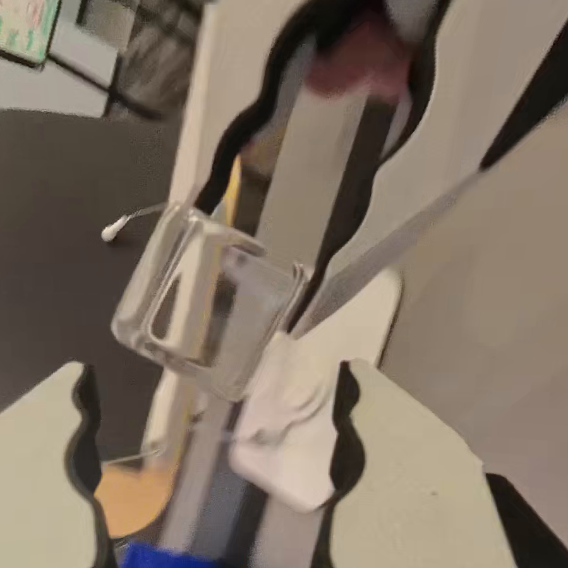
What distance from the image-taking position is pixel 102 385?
38.2 cm

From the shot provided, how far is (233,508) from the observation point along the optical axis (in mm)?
526

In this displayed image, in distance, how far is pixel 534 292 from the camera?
0.384m

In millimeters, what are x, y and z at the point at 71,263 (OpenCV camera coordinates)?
(-182, -13, 423)

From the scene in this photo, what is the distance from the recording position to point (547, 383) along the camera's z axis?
1.148 ft

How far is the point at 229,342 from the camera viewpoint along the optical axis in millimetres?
123

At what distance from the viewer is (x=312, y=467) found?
1.516 feet

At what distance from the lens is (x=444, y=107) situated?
14.5cm

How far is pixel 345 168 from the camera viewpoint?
601 mm

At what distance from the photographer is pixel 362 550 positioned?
0.070 meters
